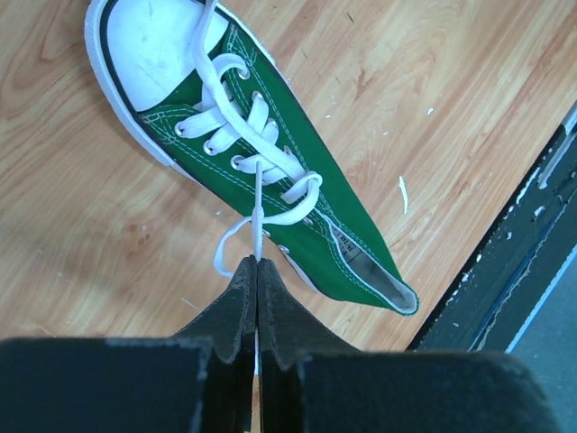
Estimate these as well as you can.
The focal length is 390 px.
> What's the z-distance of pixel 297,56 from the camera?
About 27.1 cm
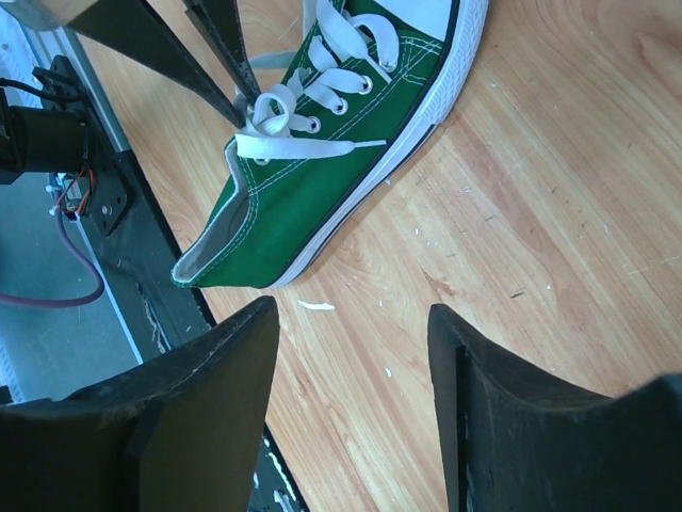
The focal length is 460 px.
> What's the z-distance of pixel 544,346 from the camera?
About 23.8 cm
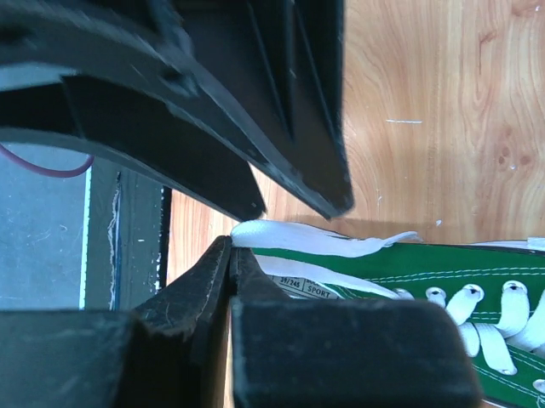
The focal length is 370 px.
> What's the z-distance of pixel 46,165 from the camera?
About 46.7 cm
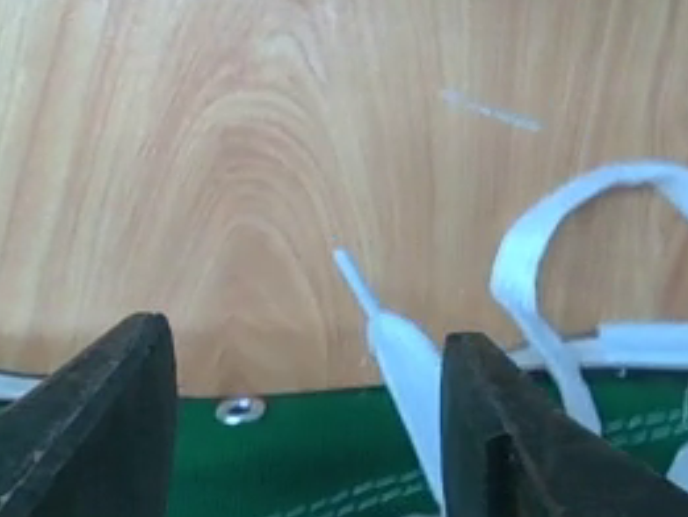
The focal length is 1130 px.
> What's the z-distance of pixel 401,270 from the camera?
About 24.0 cm
